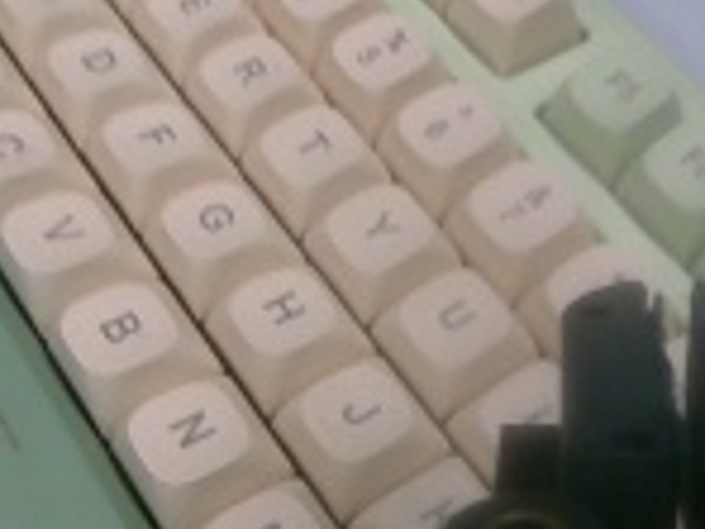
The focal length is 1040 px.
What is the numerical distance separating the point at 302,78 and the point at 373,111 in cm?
1.3

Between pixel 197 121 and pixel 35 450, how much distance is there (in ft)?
0.195

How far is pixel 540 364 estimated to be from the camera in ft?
0.461

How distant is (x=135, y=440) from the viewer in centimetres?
13.8

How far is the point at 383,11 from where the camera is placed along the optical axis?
0.184m

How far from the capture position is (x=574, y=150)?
0.547 ft

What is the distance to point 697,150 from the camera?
6.13 inches

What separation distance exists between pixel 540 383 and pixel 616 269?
2.2cm

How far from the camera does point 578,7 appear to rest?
18.5 cm

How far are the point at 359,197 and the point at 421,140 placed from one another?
14 millimetres

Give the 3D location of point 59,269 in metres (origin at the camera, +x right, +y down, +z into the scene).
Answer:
(-0.039, 0.001, 0.154)

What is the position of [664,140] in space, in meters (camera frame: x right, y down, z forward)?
(0.048, -0.020, 0.157)

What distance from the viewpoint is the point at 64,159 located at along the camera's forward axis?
0.552ft

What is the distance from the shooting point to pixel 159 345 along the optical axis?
146mm

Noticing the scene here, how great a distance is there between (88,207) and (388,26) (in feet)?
0.182

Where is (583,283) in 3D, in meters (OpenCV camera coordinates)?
(0.033, 0.003, 0.145)

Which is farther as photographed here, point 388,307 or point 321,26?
point 321,26

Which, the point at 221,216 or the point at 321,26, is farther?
the point at 321,26

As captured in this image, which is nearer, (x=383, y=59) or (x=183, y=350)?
(x=183, y=350)

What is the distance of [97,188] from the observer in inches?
6.66

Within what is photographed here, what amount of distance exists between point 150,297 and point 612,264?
0.211 ft
